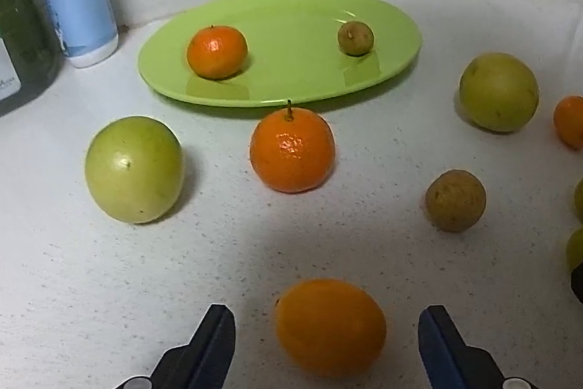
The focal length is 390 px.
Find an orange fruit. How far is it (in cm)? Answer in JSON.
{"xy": [329, 324], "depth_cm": 11.6}
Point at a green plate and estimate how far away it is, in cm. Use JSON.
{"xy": [297, 62], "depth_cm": 26.8}
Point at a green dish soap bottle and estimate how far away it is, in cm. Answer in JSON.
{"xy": [12, 70], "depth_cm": 23.9}
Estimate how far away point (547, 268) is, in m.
0.158
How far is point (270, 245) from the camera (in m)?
0.169
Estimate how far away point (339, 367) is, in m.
0.116
